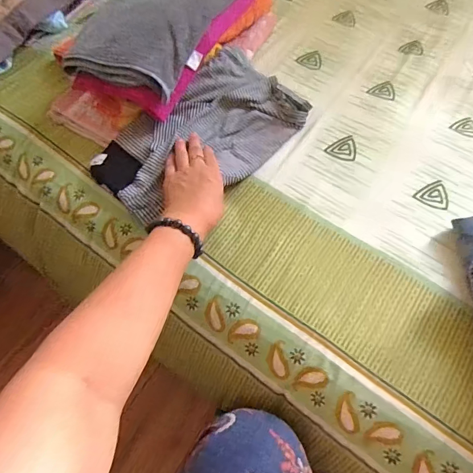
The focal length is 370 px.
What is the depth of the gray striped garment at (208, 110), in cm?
55.1
